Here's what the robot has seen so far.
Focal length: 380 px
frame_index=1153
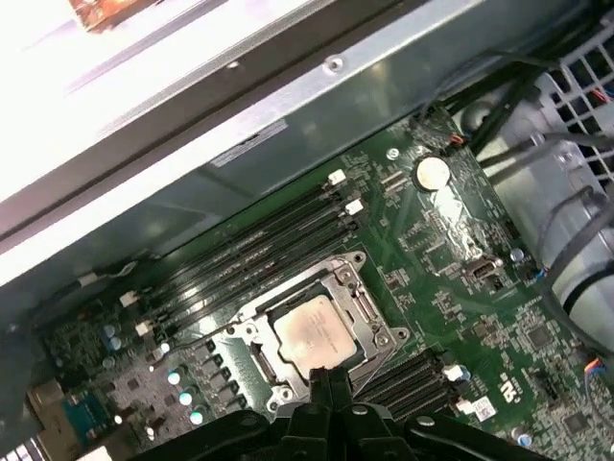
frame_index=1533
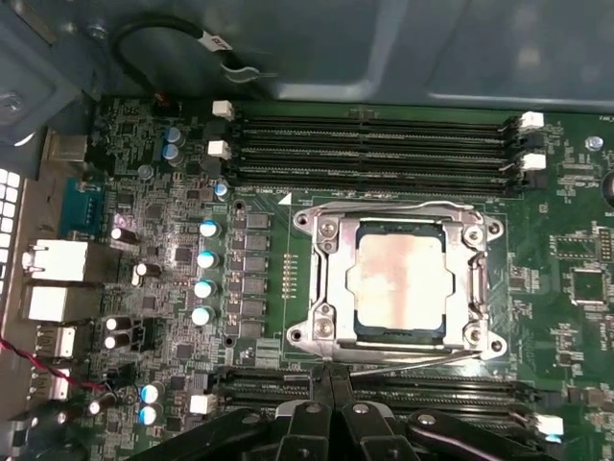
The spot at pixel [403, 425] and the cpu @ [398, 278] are 7.8 centimeters apart.
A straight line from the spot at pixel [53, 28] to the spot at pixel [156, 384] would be 14.8 centimeters long.
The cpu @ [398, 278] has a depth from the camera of 17.6 centimeters.
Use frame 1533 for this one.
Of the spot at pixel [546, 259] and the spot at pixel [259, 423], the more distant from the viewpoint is the spot at pixel [546, 259].
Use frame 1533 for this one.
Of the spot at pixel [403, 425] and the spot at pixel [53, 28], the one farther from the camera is the spot at pixel [53, 28].
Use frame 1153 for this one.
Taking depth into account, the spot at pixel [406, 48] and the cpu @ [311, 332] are 17.8 centimeters apart.
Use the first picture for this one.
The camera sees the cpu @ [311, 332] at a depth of 23.5 centimeters.
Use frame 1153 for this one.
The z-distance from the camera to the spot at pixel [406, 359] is 24.0 centimeters.
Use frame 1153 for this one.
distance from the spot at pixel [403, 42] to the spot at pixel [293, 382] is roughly 20.2 centimeters
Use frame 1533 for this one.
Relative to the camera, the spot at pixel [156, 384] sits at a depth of 17.4 centimeters.
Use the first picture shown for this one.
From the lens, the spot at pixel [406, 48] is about 9.5 centimeters away.
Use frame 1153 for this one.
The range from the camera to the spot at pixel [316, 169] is 24.3 centimeters.
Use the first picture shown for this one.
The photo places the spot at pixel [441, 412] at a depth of 23.2 centimeters.
